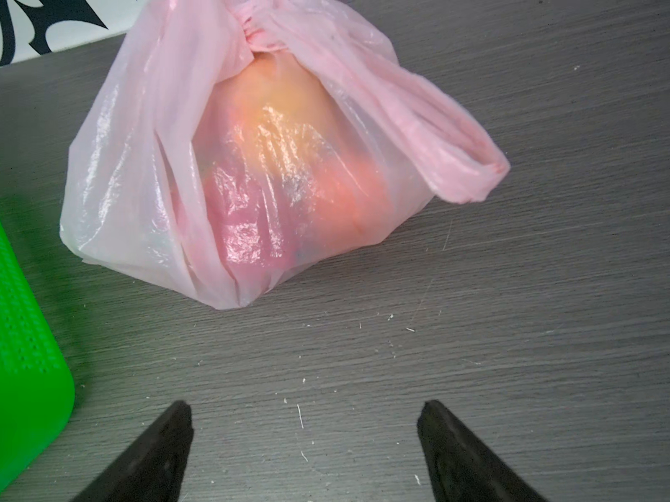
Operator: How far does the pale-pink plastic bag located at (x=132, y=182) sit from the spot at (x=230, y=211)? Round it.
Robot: 6 cm
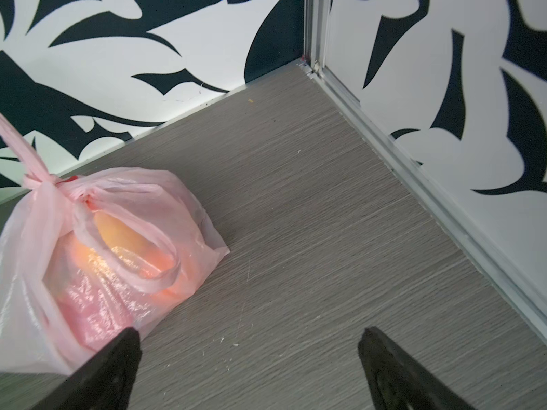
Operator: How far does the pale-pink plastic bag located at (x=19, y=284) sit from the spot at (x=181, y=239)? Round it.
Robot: 15 cm
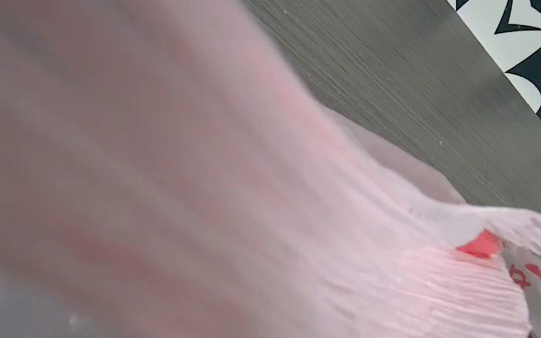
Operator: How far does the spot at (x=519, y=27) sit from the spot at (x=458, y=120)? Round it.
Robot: 22 cm
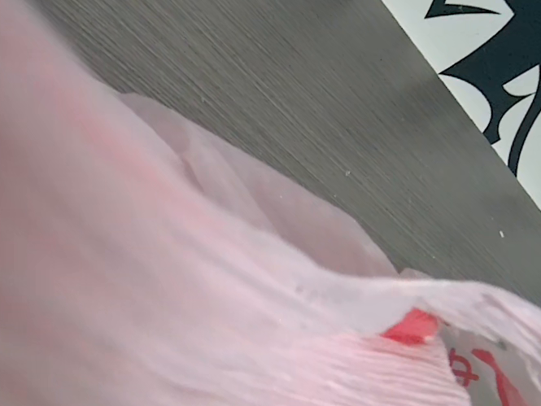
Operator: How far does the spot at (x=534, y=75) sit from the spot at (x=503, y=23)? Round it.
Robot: 7 cm
